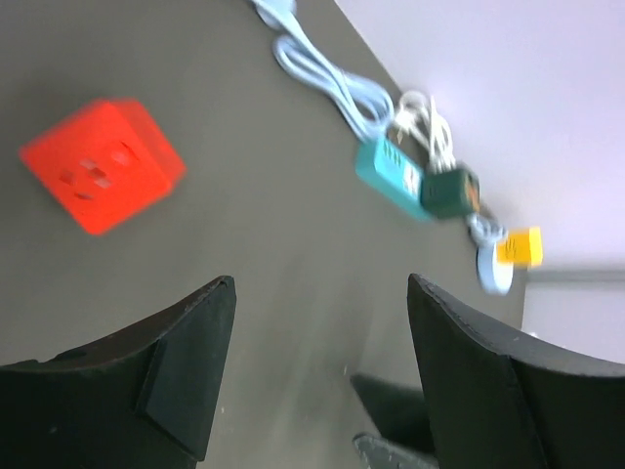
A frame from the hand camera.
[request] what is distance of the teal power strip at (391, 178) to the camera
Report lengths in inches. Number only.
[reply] 18.7
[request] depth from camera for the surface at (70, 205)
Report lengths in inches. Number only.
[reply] 8.6
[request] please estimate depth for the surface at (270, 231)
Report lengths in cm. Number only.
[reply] 37.5
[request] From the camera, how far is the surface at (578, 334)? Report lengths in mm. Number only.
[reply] 789
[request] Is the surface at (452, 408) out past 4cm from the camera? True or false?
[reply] True
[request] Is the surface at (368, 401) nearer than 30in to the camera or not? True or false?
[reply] True
